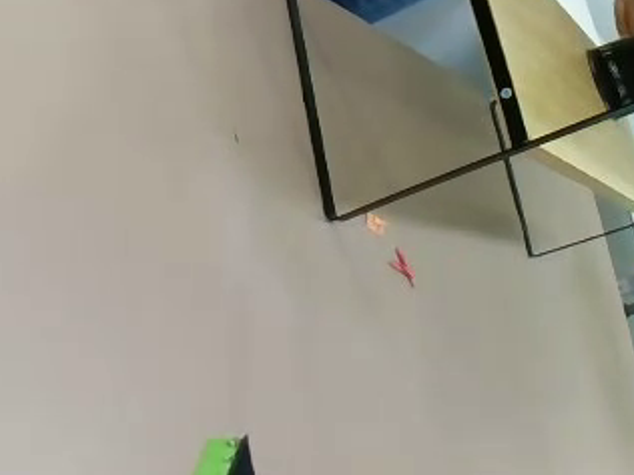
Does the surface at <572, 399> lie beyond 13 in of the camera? yes
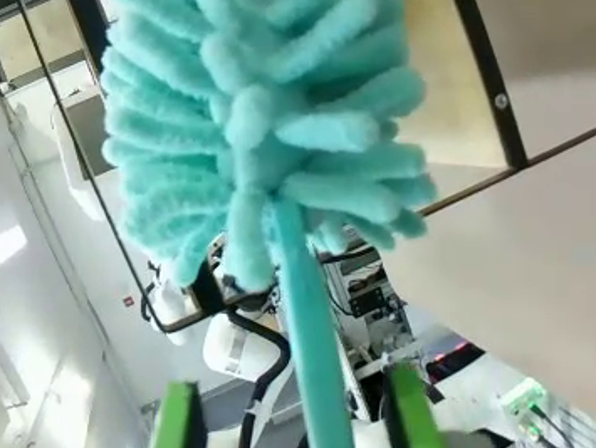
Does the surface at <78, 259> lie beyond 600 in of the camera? no
